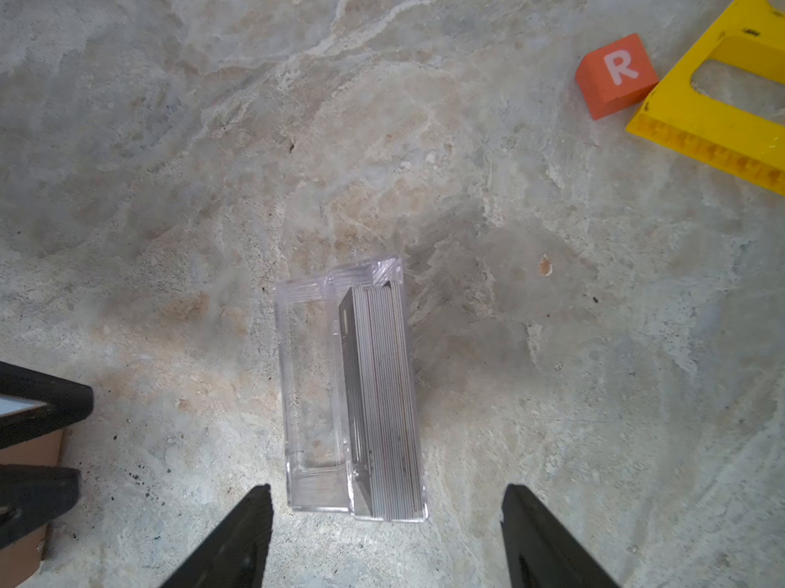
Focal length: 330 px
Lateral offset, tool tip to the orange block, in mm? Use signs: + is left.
-127
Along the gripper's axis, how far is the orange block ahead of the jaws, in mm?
160
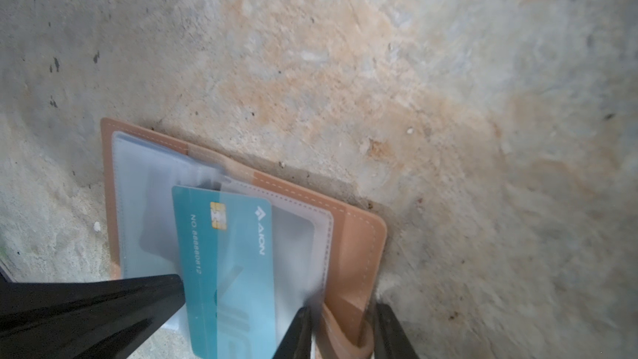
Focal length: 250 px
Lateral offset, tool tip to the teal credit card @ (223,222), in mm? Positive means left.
56
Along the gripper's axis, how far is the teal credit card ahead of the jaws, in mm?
30
